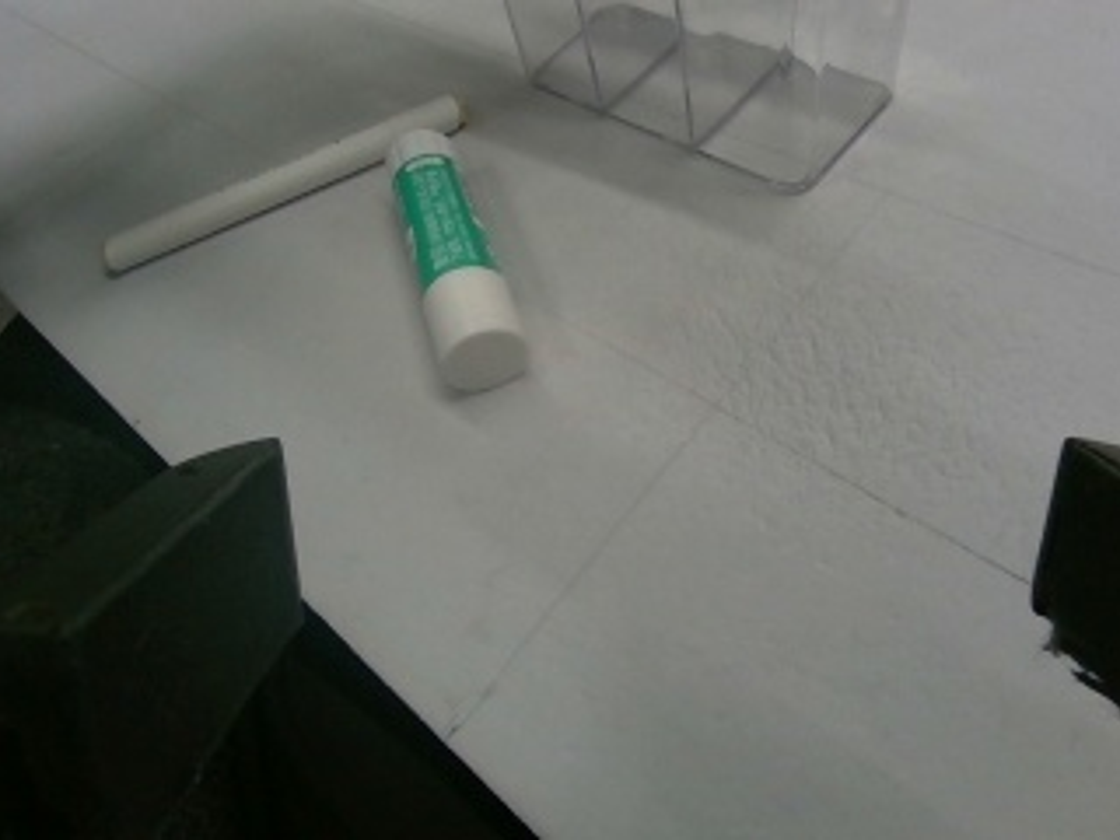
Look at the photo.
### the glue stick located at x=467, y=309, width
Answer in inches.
~0.8 inches

